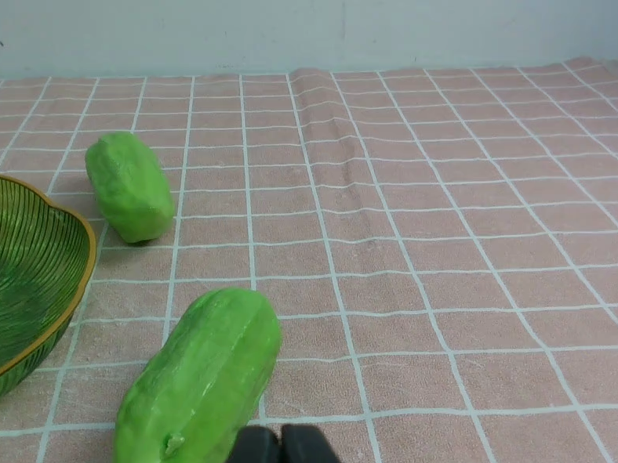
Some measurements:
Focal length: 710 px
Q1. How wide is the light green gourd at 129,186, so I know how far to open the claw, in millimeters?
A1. Maybe 47 millimeters.

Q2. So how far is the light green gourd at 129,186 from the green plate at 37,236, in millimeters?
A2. About 63 millimeters.

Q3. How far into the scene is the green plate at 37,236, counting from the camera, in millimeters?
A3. 430 millimeters.

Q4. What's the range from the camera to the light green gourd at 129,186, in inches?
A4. Depth: 17.1 inches.

